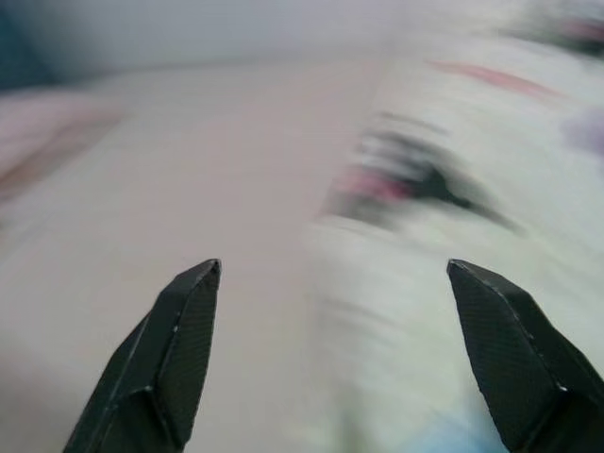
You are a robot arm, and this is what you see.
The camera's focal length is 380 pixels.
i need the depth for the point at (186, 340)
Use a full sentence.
Relative to the camera, the point at (186, 340) sits at a depth of 7.8cm.

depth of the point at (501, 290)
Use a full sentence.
In camera coordinates, the point at (501, 290) has a depth of 8.6cm.

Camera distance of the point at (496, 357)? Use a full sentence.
Measured from the camera, the point at (496, 357) is 8.3cm away.

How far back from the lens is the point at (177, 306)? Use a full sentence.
Relative to the camera, the point at (177, 306) sits at a depth of 8.0cm.

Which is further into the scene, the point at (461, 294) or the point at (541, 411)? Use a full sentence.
Of the point at (461, 294) and the point at (541, 411), the one sitting further away is the point at (461, 294).

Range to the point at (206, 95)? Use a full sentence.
Seen from the camera, the point at (206, 95) lies at a depth of 89.1cm.

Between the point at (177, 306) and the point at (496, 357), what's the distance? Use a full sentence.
The straight-line distance between the point at (177, 306) and the point at (496, 357) is 7.1cm.

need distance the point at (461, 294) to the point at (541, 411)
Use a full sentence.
The vector from the point at (461, 294) to the point at (541, 411) has a length of 3.8cm.

